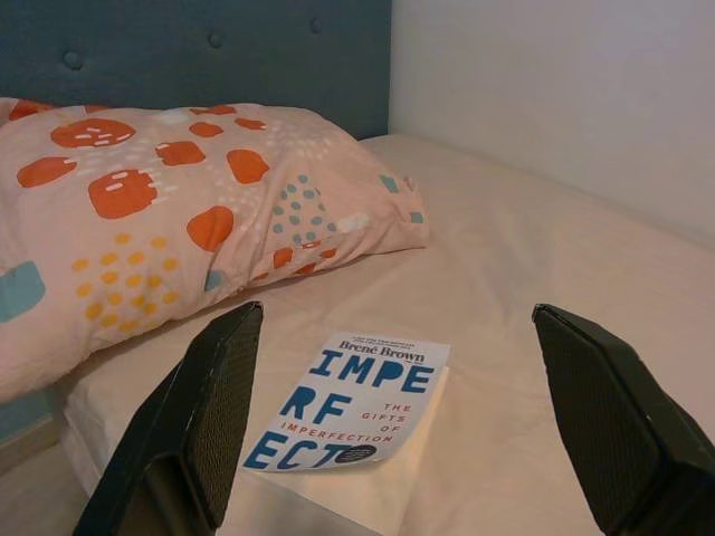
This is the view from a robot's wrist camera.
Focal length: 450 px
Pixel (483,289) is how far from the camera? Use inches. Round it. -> 25 in
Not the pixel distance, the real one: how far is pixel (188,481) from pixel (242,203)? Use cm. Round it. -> 49 cm
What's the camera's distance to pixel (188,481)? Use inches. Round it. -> 3 in
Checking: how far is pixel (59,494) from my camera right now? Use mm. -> 819 mm
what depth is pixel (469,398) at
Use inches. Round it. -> 19 in
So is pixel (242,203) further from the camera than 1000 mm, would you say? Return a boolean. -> False
